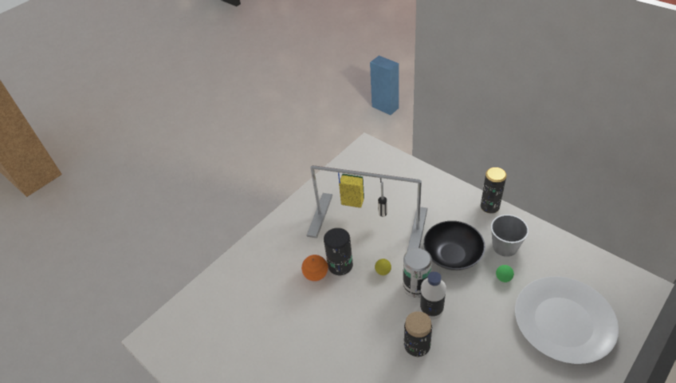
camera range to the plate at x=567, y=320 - 4.1 ft
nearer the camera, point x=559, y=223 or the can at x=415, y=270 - the can at x=415, y=270
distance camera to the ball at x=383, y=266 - 4.4 ft
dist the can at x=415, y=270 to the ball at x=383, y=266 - 0.4 ft
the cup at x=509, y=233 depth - 4.6 ft
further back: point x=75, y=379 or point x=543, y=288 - point x=75, y=379
